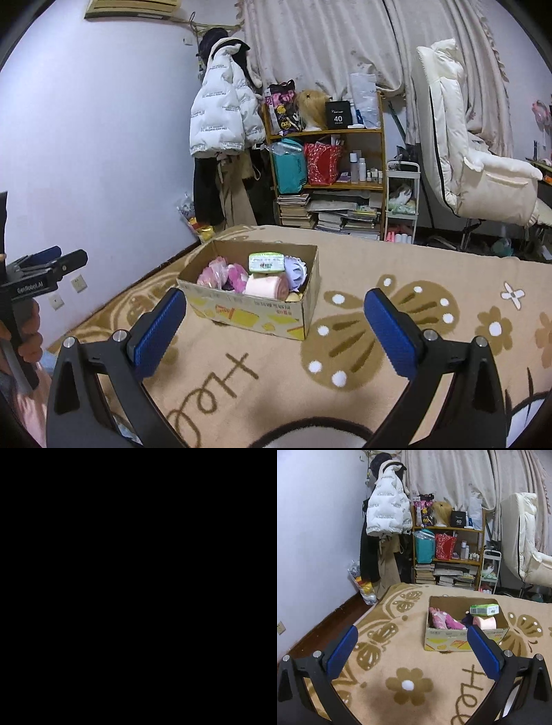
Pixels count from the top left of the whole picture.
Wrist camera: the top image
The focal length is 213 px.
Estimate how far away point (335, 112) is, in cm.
102.1
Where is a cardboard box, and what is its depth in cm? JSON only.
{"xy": [249, 312], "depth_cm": 32.9}
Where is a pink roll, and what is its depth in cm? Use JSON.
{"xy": [266, 286], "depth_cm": 31.3}
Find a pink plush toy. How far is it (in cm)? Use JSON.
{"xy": [216, 275], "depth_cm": 41.4}
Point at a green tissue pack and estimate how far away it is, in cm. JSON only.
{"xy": [266, 262], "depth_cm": 31.7}
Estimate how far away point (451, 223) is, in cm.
112.5
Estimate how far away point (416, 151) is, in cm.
89.8
